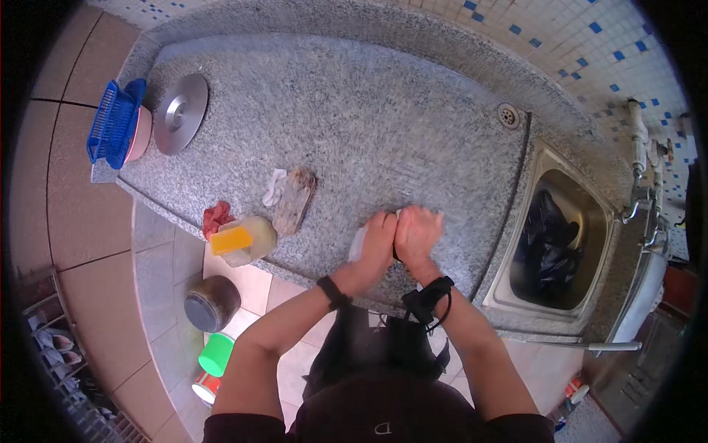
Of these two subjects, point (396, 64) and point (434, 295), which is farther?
point (396, 64)

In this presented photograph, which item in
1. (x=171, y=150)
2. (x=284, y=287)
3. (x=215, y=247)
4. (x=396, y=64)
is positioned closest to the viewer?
(x=215, y=247)

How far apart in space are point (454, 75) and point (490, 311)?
23.63 inches

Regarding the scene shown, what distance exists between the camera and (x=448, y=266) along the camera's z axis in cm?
47.8

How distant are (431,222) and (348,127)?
0.259 m

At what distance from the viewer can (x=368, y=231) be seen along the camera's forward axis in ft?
1.339

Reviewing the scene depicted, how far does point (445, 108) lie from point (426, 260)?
333 mm

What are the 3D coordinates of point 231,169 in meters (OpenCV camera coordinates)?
(-0.310, -0.117, 0.481)

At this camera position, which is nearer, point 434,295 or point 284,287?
point 434,295

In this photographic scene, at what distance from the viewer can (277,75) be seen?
0.449 m

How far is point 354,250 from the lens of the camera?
0.414 m

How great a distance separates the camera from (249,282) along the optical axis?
137.6 centimetres

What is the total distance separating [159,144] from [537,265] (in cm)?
132.0

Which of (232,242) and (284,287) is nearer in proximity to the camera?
(232,242)

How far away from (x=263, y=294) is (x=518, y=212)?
5.075ft

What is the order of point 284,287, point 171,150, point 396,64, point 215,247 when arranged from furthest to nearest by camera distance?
point 284,287 → point 171,150 → point 396,64 → point 215,247

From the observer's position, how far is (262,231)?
0.420 m

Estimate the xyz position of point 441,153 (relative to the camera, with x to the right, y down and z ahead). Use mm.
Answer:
(178, -139, 452)

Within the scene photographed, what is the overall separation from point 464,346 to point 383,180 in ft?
1.155

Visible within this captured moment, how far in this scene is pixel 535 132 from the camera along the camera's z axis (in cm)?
41.4

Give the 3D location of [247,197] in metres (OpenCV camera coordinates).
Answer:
(-0.258, -0.046, 0.482)

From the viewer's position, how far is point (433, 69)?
16.78 inches

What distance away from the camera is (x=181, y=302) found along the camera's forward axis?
122.8cm
